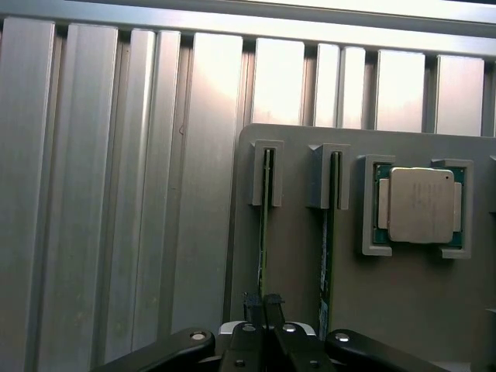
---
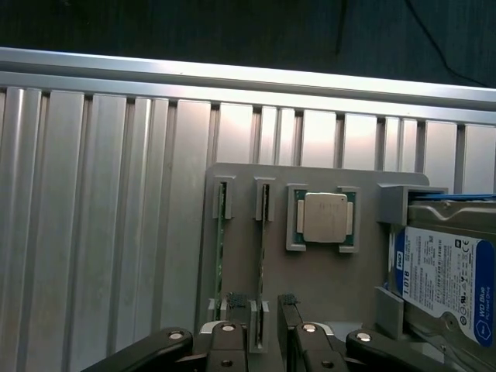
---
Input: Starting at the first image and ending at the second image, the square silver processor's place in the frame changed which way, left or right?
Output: Left
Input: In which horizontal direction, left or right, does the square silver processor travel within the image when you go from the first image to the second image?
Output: Left
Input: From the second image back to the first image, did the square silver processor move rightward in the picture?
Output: Yes
